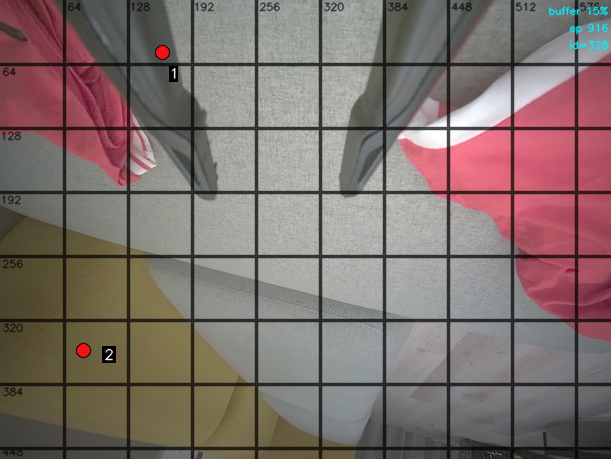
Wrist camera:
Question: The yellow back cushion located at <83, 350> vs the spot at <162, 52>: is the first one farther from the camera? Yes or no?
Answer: yes

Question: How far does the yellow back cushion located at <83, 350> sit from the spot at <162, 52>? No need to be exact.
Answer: approximately 29 in

